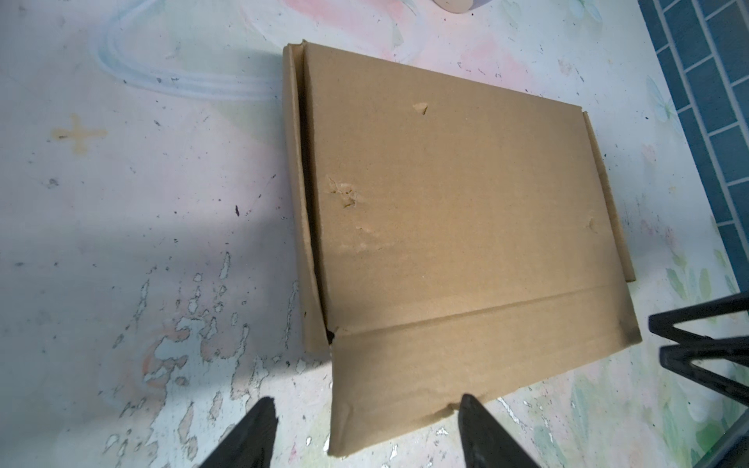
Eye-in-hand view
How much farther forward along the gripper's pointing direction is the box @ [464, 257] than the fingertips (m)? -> 0.084 metres.
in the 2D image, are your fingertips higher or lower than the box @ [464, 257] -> Lower.
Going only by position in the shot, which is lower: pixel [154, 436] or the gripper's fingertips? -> Pixel [154, 436].
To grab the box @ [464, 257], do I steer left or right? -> Right.
